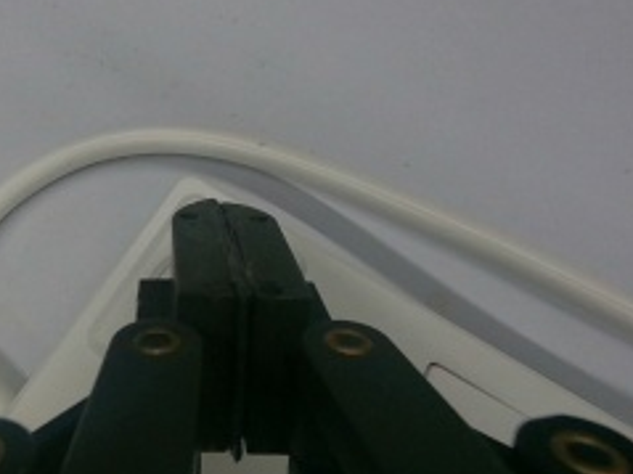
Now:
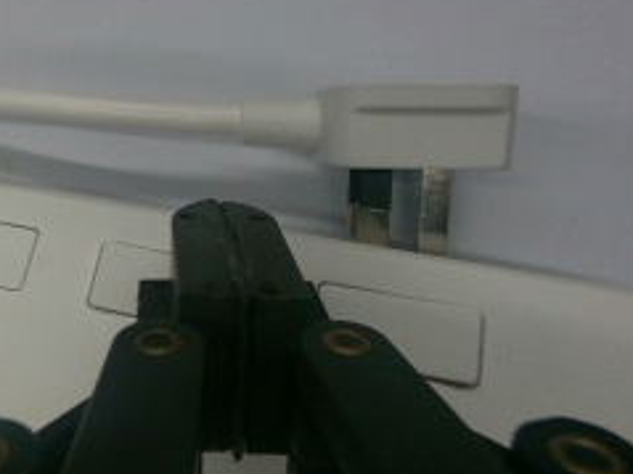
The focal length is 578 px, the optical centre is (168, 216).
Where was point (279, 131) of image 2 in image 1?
out of view
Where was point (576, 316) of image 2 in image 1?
out of view
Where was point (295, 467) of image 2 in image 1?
on the gripper
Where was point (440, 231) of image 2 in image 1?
out of view
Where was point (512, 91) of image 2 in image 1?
out of view
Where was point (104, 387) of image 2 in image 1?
on the gripper
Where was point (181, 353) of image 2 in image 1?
on the gripper
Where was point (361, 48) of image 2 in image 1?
out of view
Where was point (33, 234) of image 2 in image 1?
hidden
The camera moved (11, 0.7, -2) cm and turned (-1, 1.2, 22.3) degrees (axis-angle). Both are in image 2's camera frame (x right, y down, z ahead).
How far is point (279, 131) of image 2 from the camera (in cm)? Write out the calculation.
Match in image 1: out of view, so can't triangulate
Depth ≈ 12.3 cm
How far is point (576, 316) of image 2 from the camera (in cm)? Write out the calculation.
Match in image 1: out of view, so can't triangulate
Depth ≈ 10.2 cm
